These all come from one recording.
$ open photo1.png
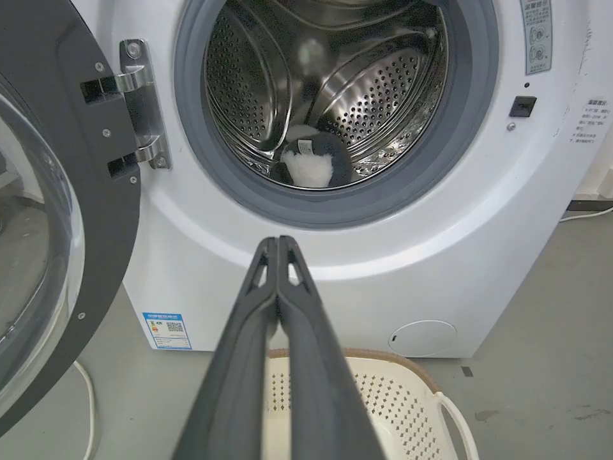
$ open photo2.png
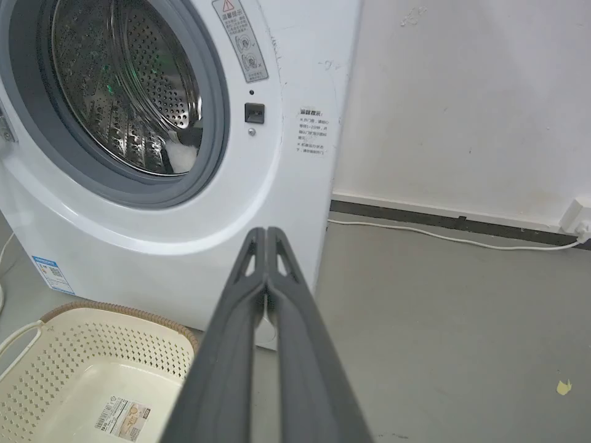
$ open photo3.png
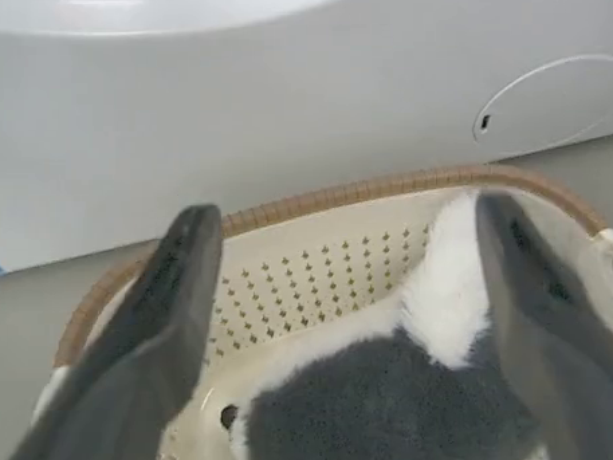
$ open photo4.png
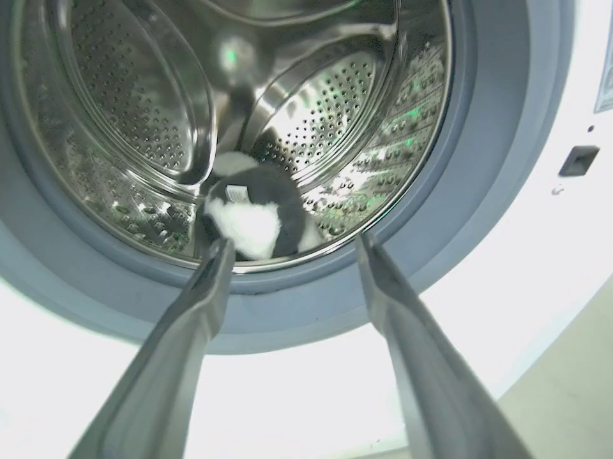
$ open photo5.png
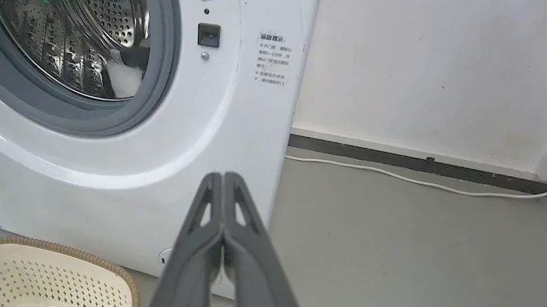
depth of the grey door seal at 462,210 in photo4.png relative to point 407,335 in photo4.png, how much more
15.9 cm
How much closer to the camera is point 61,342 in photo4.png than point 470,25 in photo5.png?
57.3 cm
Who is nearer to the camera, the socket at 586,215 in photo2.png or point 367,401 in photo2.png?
Point 367,401 in photo2.png
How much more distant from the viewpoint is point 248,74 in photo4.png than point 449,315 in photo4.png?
18.7 cm
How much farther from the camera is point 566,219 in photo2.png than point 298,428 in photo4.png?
55.0 cm
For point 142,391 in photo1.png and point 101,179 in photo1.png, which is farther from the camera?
Point 142,391 in photo1.png
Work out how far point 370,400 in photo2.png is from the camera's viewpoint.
56.0 cm
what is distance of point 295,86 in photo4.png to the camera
51.1 cm
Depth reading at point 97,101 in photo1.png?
26.2 cm
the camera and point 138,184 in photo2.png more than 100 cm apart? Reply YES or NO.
NO
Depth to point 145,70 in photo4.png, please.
43.4 cm
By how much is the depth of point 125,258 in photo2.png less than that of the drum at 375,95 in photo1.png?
20.3 cm
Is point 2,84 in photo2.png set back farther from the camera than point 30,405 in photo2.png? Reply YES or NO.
NO
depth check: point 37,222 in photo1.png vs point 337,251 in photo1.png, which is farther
Point 337,251 in photo1.png
